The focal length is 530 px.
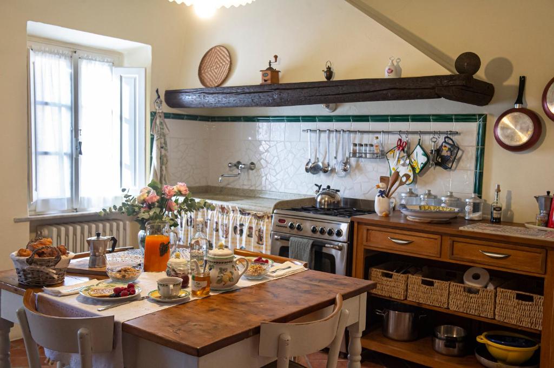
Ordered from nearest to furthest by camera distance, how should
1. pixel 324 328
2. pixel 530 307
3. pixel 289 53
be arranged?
pixel 324 328
pixel 530 307
pixel 289 53

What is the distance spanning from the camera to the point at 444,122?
386 cm

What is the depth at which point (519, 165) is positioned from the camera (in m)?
3.56

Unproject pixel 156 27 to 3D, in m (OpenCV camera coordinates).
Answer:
(-1.12, -1.45, 4.92)

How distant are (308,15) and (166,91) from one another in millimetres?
1584

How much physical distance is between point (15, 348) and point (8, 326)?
1.78 metres

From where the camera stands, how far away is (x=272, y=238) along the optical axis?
13.3ft

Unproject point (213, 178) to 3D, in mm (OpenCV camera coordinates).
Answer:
(-656, -61, 5461)

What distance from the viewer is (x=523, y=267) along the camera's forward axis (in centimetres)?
296

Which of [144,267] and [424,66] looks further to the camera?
[424,66]

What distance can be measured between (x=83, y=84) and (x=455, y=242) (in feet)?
11.2

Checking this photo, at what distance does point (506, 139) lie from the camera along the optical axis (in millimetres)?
3553

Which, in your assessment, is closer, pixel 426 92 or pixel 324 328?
pixel 324 328

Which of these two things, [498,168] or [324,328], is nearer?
[324,328]

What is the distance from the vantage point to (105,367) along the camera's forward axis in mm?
1806

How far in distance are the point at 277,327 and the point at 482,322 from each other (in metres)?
2.47

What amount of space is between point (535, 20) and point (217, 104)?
257 centimetres

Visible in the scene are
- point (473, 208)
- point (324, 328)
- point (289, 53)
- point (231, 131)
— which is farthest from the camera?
point (231, 131)

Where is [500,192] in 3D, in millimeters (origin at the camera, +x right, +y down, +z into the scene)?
(1534, 56, 3627)

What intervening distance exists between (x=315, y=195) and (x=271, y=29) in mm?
1487

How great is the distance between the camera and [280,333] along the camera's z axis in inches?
68.5

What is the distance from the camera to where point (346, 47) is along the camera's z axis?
405 centimetres

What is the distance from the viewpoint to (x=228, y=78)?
4.82m
